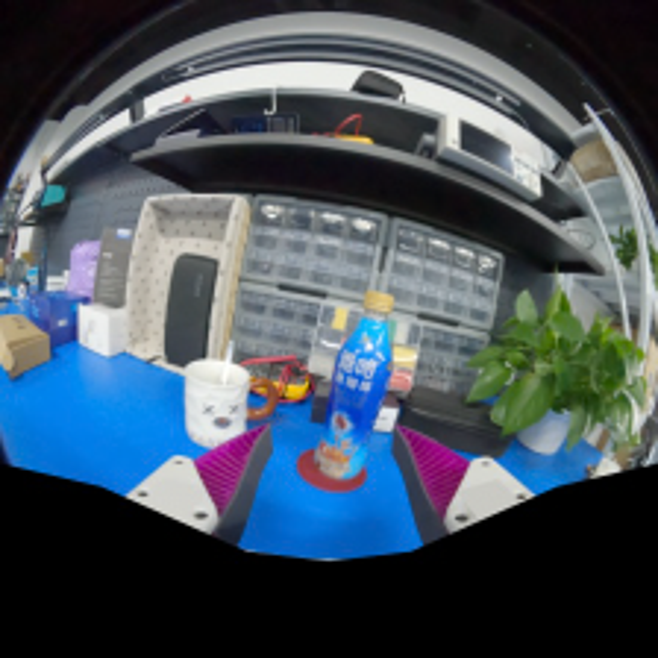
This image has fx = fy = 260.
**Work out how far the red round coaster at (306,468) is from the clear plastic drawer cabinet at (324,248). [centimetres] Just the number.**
39.1

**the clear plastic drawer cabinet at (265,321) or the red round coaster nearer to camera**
red round coaster

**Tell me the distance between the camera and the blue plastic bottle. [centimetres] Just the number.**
23.7

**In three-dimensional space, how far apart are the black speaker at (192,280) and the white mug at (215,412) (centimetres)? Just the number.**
26.9

